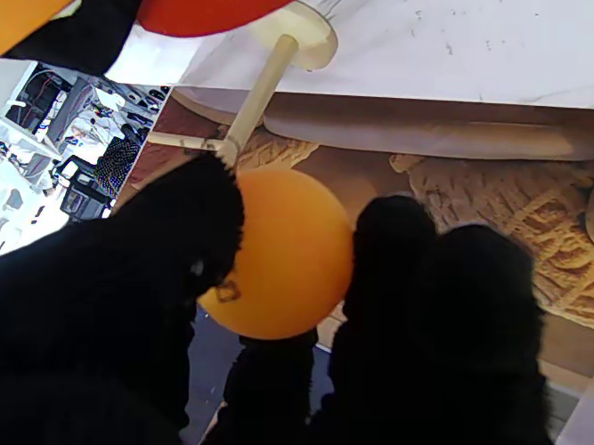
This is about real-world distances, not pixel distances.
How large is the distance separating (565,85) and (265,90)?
0.237 meters

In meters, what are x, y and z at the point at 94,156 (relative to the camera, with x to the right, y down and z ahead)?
(-1.512, -0.503, 3.468)

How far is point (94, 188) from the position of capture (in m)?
3.560

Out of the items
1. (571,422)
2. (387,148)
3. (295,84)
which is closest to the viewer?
(571,422)

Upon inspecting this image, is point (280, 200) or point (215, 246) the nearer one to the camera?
point (215, 246)

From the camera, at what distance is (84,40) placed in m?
0.183

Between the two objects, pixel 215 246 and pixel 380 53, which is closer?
pixel 215 246

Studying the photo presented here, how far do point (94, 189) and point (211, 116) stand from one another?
300.8 cm

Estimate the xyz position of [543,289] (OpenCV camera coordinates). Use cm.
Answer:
(21.2, 6.1, 47.5)

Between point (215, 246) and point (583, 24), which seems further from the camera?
point (583, 24)

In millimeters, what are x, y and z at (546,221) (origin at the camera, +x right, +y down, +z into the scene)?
(229, 1, 513)

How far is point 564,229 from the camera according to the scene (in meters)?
0.501

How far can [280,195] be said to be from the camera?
0.111 meters

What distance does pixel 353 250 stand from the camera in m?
0.115

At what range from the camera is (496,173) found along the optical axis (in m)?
0.570

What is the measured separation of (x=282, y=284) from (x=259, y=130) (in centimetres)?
76.9

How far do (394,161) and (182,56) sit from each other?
304mm

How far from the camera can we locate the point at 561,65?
0.402 meters

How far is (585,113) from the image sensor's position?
1.752 ft

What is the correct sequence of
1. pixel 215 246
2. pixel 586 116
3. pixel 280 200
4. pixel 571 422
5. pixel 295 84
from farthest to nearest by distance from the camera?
1. pixel 295 84
2. pixel 586 116
3. pixel 571 422
4. pixel 280 200
5. pixel 215 246

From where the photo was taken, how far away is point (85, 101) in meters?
3.221

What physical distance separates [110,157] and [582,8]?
11.576 ft

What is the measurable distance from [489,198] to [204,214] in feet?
1.699
